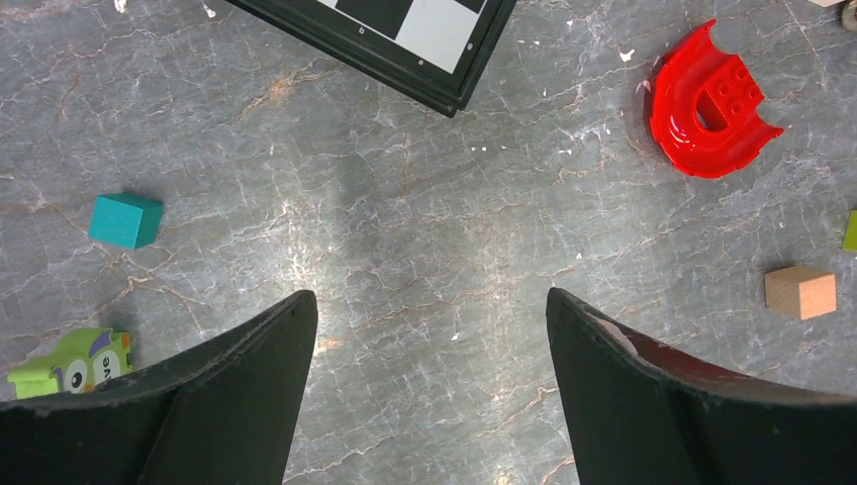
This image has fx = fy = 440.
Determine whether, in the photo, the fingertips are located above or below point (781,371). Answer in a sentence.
In the photo, the fingertips are above point (781,371).
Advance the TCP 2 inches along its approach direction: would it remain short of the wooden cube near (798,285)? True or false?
true
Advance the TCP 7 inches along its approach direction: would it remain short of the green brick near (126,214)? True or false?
false
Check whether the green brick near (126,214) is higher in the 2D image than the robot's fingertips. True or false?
True.
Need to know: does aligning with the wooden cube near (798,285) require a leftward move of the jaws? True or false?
false
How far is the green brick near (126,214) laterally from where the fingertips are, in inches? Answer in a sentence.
To be in line with the green brick near (126,214), the fingertips should slide 6.7 inches to the left.
